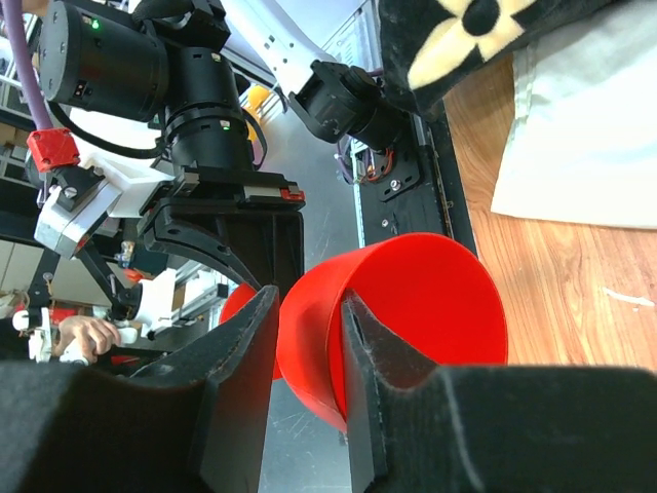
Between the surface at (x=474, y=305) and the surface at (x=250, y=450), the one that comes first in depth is the surface at (x=250, y=450).
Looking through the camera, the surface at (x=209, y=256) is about 10.4 inches away.
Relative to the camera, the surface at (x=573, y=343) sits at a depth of 12.6 inches.
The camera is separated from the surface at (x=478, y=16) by 12.6 inches.
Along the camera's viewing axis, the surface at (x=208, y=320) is 34.5 inches out.
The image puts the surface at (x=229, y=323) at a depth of 4.1 inches.
